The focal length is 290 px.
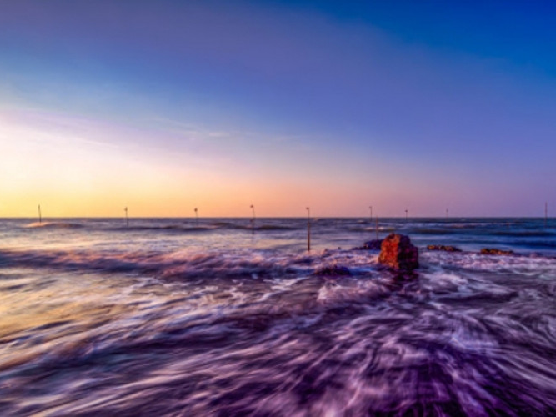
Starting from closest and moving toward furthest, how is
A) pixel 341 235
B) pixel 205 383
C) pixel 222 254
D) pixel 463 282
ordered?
pixel 205 383
pixel 463 282
pixel 222 254
pixel 341 235

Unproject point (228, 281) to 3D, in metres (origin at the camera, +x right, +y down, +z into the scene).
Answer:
(-2.19, 3.28, 13.07)

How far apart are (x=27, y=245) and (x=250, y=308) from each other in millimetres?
32967

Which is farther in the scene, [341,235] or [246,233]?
[246,233]

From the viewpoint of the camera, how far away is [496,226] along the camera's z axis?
2806 inches

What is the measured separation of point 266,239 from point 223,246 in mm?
9480

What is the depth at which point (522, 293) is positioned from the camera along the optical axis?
33.5 feet

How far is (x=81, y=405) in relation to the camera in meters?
3.96

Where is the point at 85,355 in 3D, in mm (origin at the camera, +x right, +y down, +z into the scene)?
(-3708, 2846, 5665)

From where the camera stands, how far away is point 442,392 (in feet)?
13.1

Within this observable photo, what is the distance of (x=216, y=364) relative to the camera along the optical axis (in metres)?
5.14

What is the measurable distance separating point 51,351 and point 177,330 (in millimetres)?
2395

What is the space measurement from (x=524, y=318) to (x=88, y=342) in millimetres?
10573

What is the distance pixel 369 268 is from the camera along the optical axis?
15445mm

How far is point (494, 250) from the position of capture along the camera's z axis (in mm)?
21349

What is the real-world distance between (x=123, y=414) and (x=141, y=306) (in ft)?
19.4

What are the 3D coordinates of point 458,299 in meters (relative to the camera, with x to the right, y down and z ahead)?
(5.87, 3.00, 9.47)

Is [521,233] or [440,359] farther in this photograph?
[521,233]

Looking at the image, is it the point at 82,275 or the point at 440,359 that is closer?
the point at 440,359

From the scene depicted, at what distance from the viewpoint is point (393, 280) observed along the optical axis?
12.4 meters

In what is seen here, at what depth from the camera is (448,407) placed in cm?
364

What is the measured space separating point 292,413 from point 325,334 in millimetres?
2946

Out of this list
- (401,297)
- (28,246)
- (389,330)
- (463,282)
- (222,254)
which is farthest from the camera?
(28,246)
